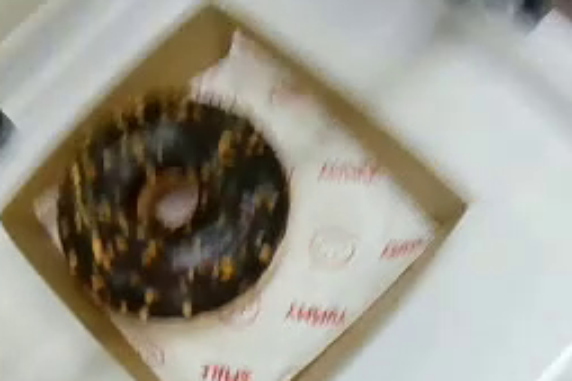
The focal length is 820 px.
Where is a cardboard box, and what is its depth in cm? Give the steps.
Location: (197, 43)
Edges: (99, 101), (357, 346)
Apparent size = √((357 − 99)² + (346 − 101)²) = 356 px
Physical size ≈ 14.4 cm
Distance = focal length × physical size / apparent size = 820 × 14.4 / 356 = 33.2 cm
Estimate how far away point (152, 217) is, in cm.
30.5
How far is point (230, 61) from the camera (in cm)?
33.2
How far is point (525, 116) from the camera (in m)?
0.31
